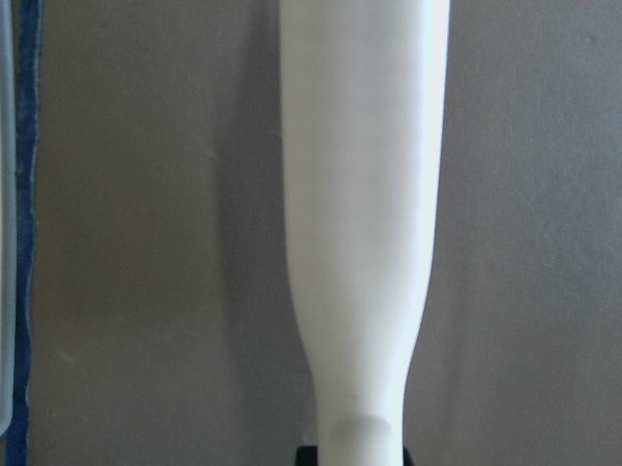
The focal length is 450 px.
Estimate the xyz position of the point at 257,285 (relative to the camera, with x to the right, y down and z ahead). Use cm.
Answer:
(-2.4, 2.4, 19.7)

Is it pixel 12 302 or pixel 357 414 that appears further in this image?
pixel 12 302

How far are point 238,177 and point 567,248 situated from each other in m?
0.147

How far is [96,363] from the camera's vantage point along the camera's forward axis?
199 mm

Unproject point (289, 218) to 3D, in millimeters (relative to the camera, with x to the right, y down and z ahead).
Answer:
(-6, -4, 126)

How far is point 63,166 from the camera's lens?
191mm

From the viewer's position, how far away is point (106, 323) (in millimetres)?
198

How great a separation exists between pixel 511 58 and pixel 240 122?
4.65 inches

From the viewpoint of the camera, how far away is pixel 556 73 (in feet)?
0.627

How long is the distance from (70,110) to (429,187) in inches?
6.04

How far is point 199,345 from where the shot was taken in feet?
0.654

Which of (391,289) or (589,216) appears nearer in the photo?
(391,289)

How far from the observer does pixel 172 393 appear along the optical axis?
0.201 meters

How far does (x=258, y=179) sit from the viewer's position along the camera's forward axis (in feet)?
0.632

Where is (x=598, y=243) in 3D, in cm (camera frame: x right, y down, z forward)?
(12.6, 0.5, 19.8)

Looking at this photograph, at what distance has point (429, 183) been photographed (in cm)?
12.5

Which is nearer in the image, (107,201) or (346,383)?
(346,383)

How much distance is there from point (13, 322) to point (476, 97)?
223 millimetres

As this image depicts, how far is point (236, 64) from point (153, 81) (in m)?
0.036

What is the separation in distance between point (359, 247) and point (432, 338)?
0.341ft

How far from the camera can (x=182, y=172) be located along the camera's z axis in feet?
0.630
